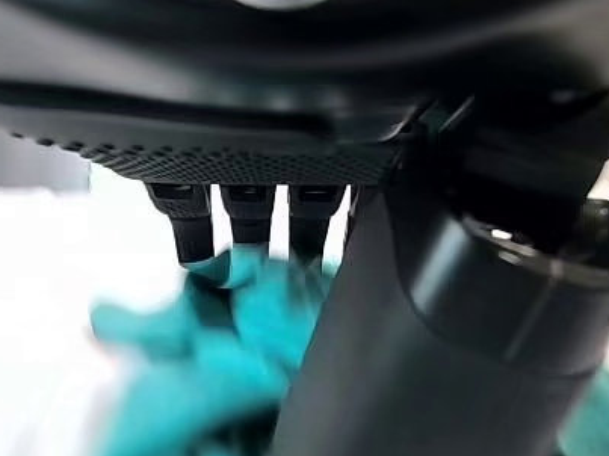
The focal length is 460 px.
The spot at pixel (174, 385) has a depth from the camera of 16 cm.
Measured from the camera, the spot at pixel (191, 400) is 15 cm away.
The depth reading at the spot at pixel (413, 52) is 5 cm.
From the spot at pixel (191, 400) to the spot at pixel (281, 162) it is 11 cm.
